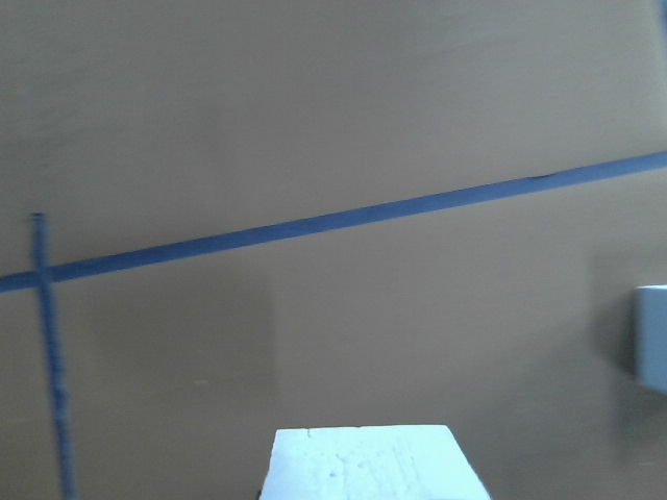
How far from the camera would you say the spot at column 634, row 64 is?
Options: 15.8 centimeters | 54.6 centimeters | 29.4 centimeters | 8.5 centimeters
29.4 centimeters
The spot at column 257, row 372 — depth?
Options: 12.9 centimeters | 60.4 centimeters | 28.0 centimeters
28.0 centimeters
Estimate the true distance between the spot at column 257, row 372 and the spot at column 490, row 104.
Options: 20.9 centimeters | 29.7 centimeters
20.9 centimeters
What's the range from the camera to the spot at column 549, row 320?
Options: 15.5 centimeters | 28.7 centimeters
28.7 centimeters
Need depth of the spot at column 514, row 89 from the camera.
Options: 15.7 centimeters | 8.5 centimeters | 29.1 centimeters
29.1 centimeters
